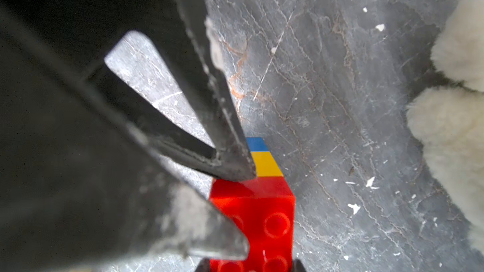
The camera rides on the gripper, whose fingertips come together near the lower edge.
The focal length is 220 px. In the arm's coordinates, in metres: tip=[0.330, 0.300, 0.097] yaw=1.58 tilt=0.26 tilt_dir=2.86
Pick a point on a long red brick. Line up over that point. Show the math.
Long red brick: at (254, 219)
Spot straight below the gripper: (255, 269)
Error right in the image ≈ -0.002 m
Error up in the image ≈ 0.029 m
Image right, in the arm's axes = (cos(yaw), sin(yaw)) = (cos(1.58), sin(1.58)) = (-0.009, 1.000)
Image up, in the arm's axes = (-sin(yaw), cos(yaw)) = (-1.000, -0.009)
Move = error right · image right + error up · image up = -0.002 · (-0.009, 1.000) + 0.029 · (-1.000, -0.009) = (-0.029, -0.002) m
New position = tip + move = (0.330, 0.300) + (-0.029, -0.002) = (0.301, 0.298) m
Distance to move = √((-0.029)² + (-0.002)²) = 0.029 m
Lined up already (within 0.02 m)? 0.029 ≥ 0.02, so no
